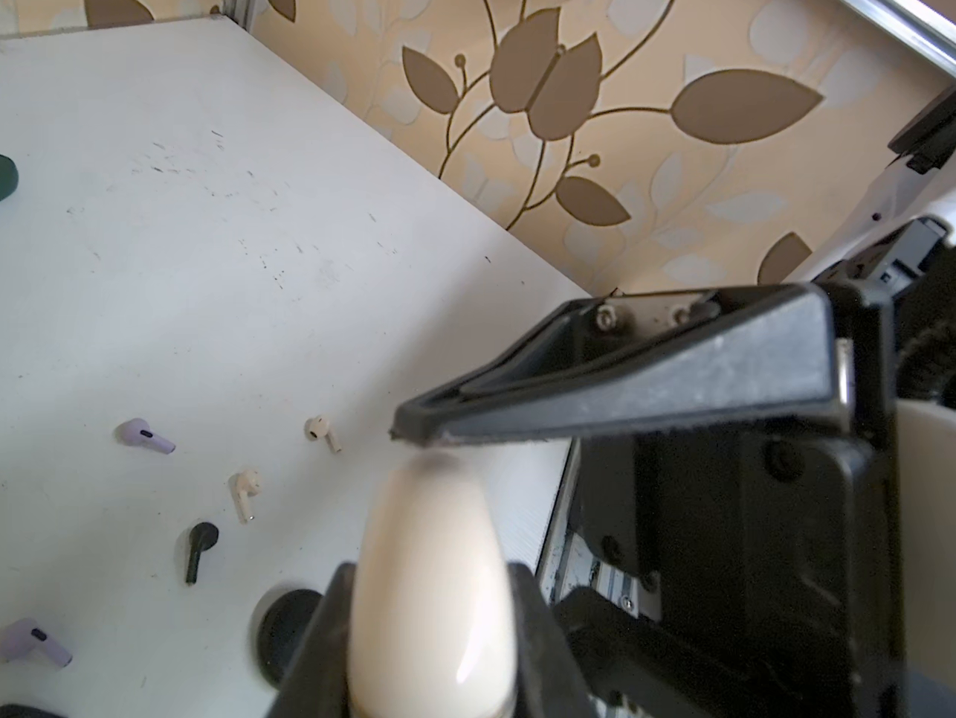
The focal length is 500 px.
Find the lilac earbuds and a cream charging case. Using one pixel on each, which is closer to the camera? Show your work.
Lilac earbuds: at (146, 437), depth ≈ 32.7 cm
Cream charging case: at (429, 597), depth ≈ 6.1 cm
Compare the depths: 6.1 < 32.7
Answer: cream charging case
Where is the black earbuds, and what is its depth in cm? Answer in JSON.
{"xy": [200, 547], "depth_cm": 30.2}
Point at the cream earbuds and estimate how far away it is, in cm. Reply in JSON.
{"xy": [245, 491], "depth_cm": 33.7}
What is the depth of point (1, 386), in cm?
31.6
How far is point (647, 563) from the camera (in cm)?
13.5
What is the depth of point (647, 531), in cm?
13.5
